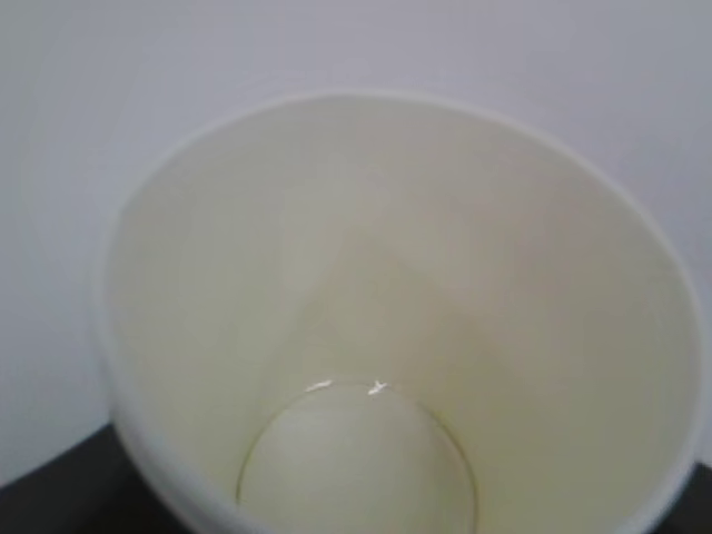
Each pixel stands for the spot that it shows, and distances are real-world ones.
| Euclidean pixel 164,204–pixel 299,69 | 210 millimetres. |
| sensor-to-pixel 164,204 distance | 76 millimetres. |
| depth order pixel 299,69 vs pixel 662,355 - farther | Pixel 299,69. |
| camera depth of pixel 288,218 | 95 millimetres. |
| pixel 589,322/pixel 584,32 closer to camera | Pixel 589,322. |
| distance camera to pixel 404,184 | 93 millimetres. |
